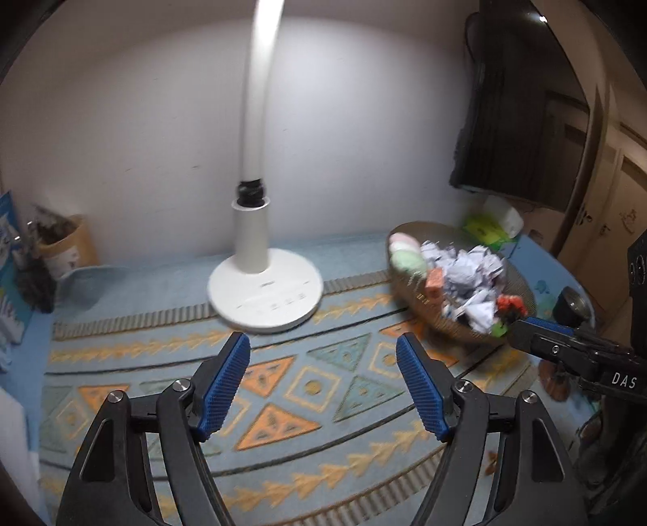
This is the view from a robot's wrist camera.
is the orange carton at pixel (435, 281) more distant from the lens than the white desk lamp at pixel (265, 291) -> Nope.
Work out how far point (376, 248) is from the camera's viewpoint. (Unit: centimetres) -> Approx. 45.7 centimetres.
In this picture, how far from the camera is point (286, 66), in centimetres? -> Approx. 25.1 centimetres.
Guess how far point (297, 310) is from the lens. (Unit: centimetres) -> Approx. 29.4 centimetres.
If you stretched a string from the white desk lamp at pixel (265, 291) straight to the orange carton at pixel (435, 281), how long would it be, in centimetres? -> Approx. 20.7 centimetres.
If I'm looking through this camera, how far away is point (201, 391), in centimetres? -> Approx. 6.7 centimetres.
